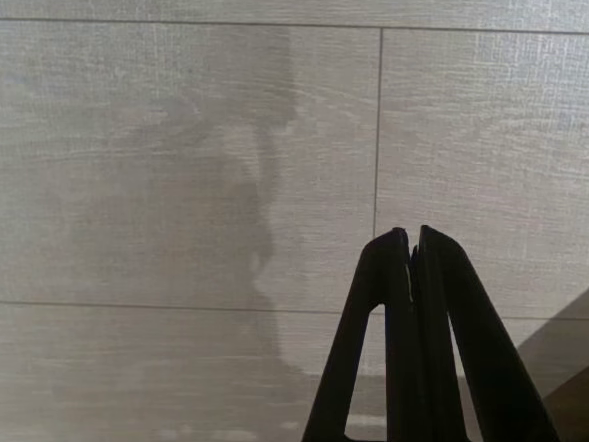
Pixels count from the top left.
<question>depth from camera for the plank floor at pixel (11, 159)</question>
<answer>It's 45.6 cm away.</answer>
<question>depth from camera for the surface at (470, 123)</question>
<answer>It's 41.2 cm away.</answer>
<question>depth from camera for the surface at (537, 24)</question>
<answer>It's 38.8 cm away.</answer>
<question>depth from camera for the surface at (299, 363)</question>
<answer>It's 48.5 cm away.</answer>
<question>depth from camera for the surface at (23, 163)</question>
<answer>It's 45.6 cm away.</answer>
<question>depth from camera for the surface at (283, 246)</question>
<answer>It's 45.4 cm away.</answer>
